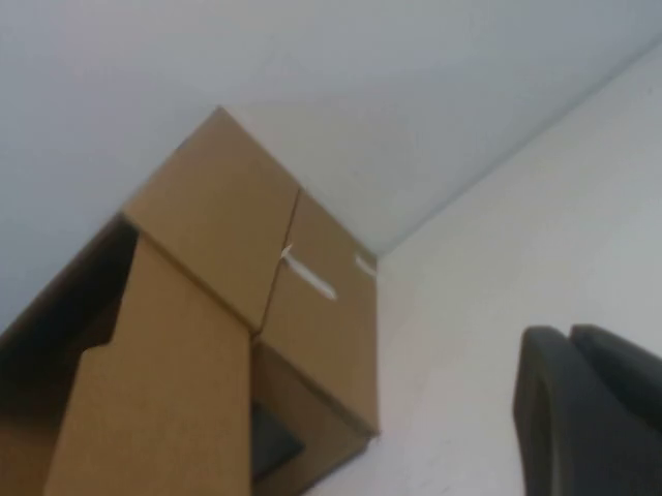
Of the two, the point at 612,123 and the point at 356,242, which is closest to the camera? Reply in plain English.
Going with the point at 612,123.

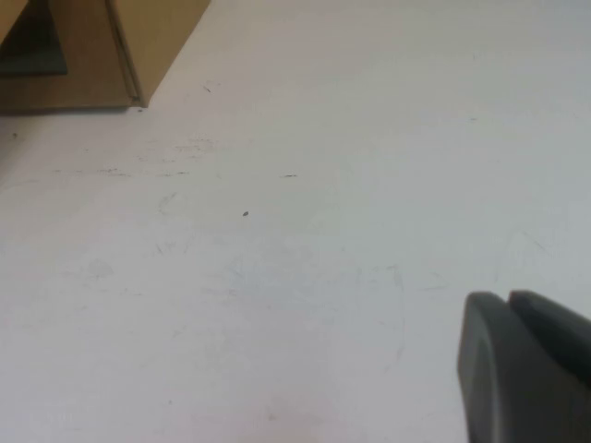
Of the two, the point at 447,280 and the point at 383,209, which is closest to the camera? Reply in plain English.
Going with the point at 447,280.

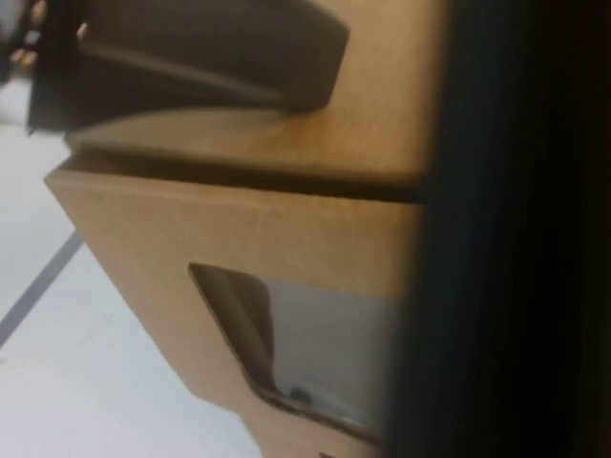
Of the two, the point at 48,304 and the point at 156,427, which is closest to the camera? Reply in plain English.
Going with the point at 156,427.

